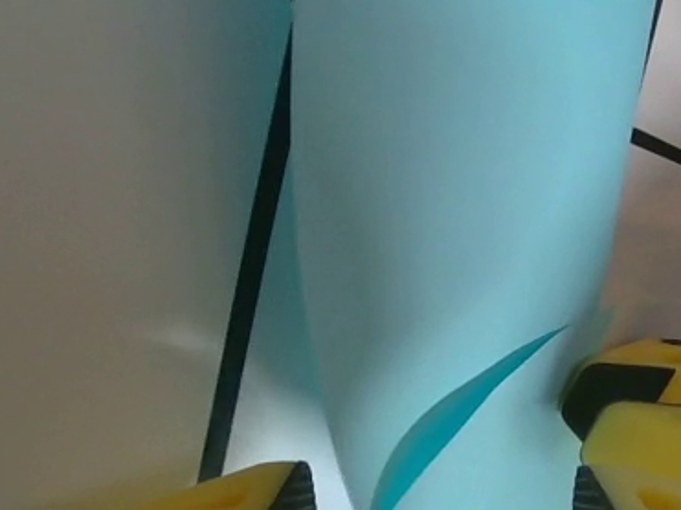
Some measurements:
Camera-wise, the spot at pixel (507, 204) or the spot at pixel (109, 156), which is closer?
The spot at pixel (109, 156).
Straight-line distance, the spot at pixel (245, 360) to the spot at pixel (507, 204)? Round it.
0.06 metres.
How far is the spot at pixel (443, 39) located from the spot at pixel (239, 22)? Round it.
0.04 metres.
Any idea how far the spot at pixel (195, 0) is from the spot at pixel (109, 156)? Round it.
0.02 metres.
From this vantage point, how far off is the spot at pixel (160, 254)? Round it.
0.09 metres.
